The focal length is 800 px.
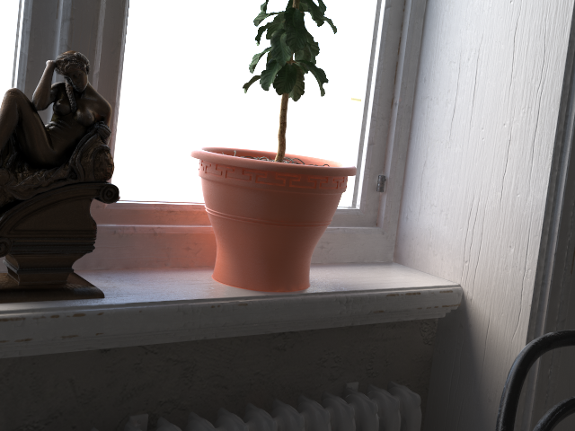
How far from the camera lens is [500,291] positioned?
1390mm

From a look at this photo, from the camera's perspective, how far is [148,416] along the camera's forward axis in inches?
48.1

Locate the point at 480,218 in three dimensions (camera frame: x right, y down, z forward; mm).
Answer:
(353, 7, 1434)

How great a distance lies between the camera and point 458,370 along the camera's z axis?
147 cm

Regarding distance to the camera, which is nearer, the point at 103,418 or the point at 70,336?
the point at 70,336

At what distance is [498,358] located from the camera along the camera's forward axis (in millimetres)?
1393

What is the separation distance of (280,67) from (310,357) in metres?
0.49

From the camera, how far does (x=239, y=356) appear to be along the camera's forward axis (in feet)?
4.23

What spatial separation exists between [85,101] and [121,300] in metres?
0.28

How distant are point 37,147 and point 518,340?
832mm

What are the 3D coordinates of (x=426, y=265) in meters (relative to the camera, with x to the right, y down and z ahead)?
(0.27, 0.10, 1.55)

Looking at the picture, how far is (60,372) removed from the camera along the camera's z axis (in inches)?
44.7

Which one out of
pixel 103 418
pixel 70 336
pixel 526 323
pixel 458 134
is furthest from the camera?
pixel 458 134

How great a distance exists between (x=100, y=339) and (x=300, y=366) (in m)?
0.37

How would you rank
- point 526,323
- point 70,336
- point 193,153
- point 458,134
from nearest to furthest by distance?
point 70,336, point 193,153, point 526,323, point 458,134

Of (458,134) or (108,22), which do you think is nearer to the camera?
(108,22)

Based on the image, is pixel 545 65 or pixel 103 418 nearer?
pixel 103 418

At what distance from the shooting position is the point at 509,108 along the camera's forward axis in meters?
1.38

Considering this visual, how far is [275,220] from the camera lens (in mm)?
1224

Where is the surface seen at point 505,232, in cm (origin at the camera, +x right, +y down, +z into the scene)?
(39, 3, 138)

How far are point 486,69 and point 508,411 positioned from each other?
658mm

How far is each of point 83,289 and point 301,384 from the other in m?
0.43

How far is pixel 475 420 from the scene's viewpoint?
4.71 ft
